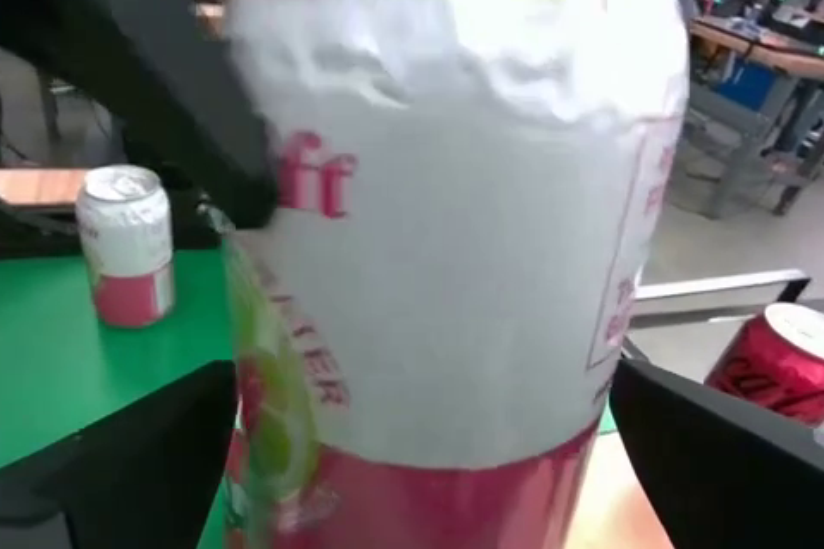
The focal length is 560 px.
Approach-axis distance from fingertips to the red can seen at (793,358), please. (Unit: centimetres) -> 18 centimetres.
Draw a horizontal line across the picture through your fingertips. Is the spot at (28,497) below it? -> Yes.
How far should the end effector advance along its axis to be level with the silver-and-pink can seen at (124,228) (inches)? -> 12 inches.
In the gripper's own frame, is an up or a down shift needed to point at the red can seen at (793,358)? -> Down.
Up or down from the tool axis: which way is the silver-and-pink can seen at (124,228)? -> Down.
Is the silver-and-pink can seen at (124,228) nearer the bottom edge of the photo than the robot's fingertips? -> No.
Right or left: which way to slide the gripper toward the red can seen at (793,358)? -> Right.
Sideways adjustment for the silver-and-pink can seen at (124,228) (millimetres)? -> Left: 200 millimetres.
